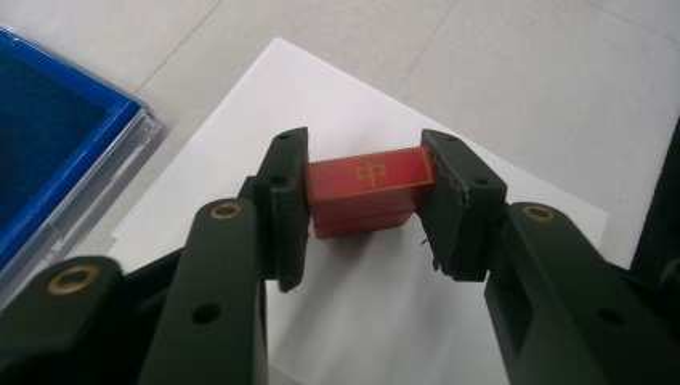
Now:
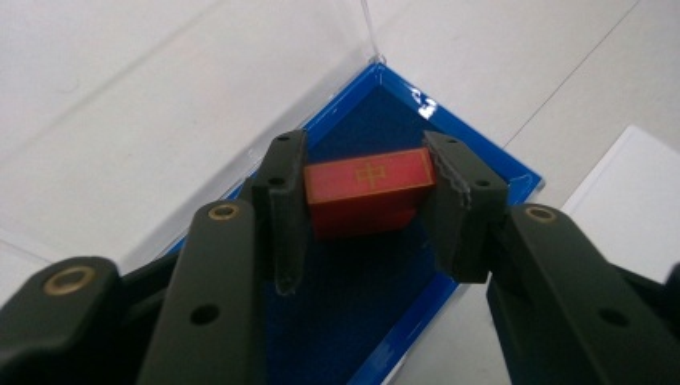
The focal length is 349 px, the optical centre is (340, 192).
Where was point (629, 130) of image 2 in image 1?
[275, 42]
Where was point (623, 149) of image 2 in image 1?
[265, 63]
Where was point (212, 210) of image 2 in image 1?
on the gripper
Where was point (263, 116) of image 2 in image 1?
out of view
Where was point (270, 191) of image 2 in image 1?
on the gripper
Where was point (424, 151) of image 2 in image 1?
on the gripper
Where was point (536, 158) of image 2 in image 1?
[177, 87]
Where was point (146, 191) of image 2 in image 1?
out of view
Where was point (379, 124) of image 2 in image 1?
out of view
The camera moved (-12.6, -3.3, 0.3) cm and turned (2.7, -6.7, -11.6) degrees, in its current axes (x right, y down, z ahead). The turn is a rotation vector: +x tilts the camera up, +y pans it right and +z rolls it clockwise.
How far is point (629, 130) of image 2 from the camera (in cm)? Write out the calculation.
Match in image 1: (275, 42)
Lens distortion: small
With the camera's turn undone = (275, 42) rotated by (-2.7, 6.7, 11.6) degrees = (346, 57)
Parallax in x = 346 − 629 = -283 px
Pixels from centre = 346 − 340 = 6 px
Depth = (focal length × move right − pixels from centre × move ahead) / parallax = (349 × (-12.6) − 6 × 0.3) / (-283) = (-4397.4 − 1.8) / (-283) = -4399.2 / (-283) = 15.5 cm
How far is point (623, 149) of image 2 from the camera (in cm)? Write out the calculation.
Match in image 1: (265, 63)
Lens distortion: small
With the camera's turn undone = (265, 63) rotated by (-2.7, 6.7, 11.6) degrees = (332, 75)
Parallax in x = 332 − 623 = -291 px
Pixels from centre = 332 − 340 = -8 px
Depth = (focal length × move right − pixels from centre × move ahead) / parallax = (349 × (-12.6) − (-8) × 0.3) / (-291) = (-4397.4 − (-2.4)) / (-291) = -4395 / (-291) = 15.1 cm
